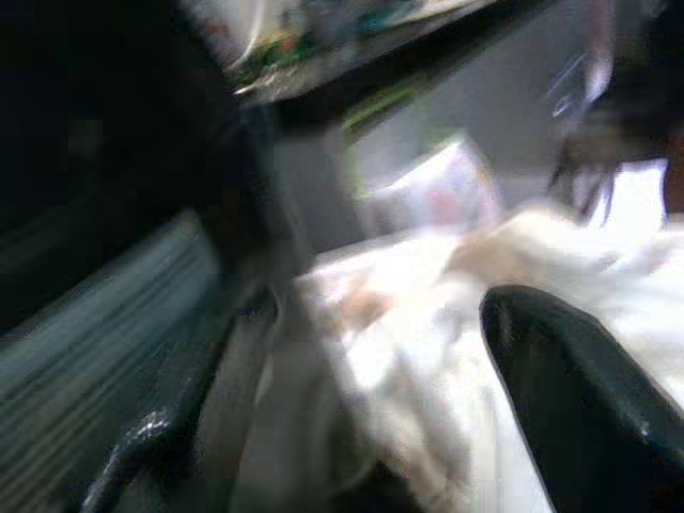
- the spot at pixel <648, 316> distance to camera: 19.6 cm
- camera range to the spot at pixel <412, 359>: 22.0 cm
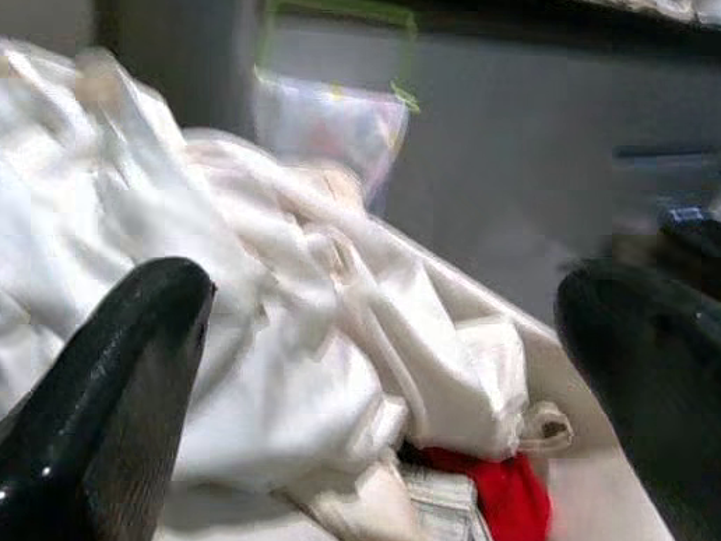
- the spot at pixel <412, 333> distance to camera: 32.2 cm
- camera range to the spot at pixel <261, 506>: 23.9 cm
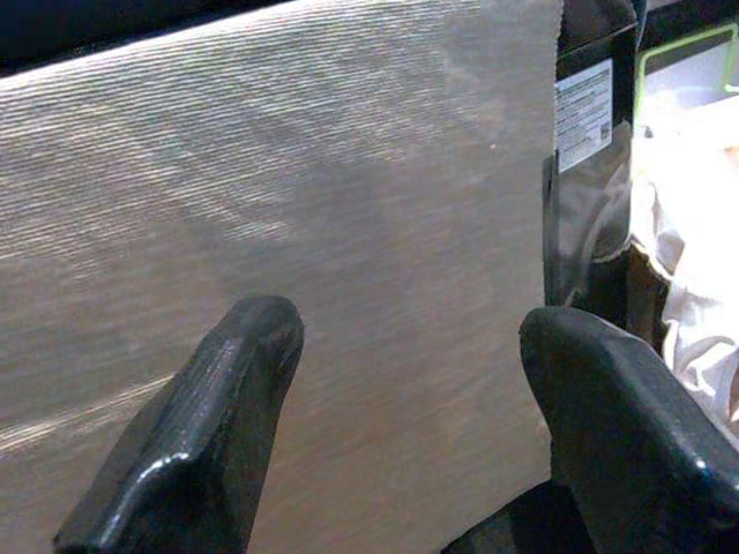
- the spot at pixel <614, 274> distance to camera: 39.1 cm
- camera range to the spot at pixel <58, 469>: 18.6 cm
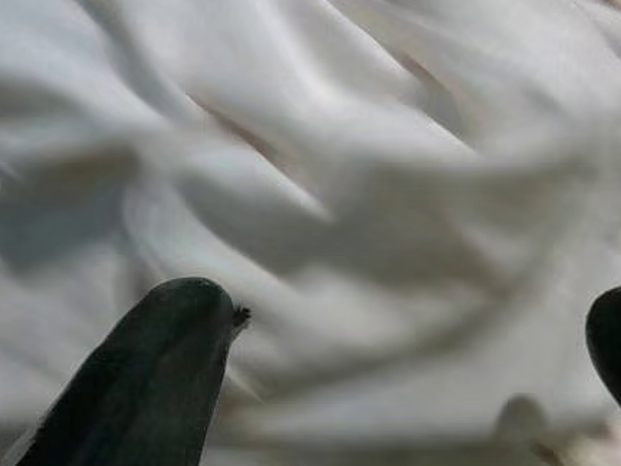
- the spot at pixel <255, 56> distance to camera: 12.1 cm
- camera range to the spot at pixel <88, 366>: 7.3 cm
